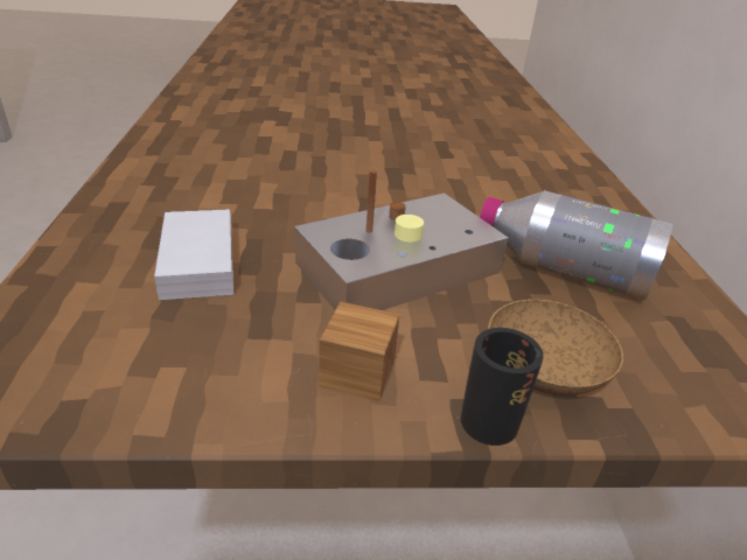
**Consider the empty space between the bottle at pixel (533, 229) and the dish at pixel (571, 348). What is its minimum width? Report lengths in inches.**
2

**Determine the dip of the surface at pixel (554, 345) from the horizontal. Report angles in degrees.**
0

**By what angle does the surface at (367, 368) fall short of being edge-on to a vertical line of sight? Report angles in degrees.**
0

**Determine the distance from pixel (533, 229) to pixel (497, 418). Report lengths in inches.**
8

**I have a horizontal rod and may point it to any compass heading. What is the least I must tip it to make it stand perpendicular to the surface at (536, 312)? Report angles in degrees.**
29

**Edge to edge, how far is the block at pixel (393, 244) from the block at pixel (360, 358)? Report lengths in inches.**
1

